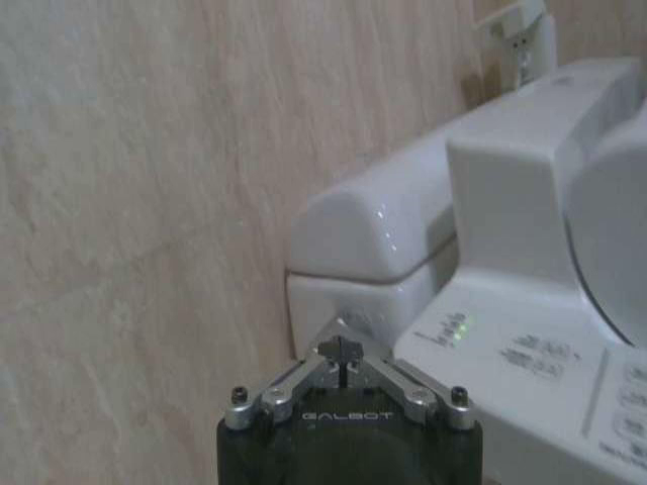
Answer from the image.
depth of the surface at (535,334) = 17.6 cm.
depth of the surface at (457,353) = 17.8 cm.
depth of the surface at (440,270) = 27.0 cm.
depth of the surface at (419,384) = 13.5 cm.
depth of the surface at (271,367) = 35.4 cm.
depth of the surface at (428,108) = 60.7 cm.
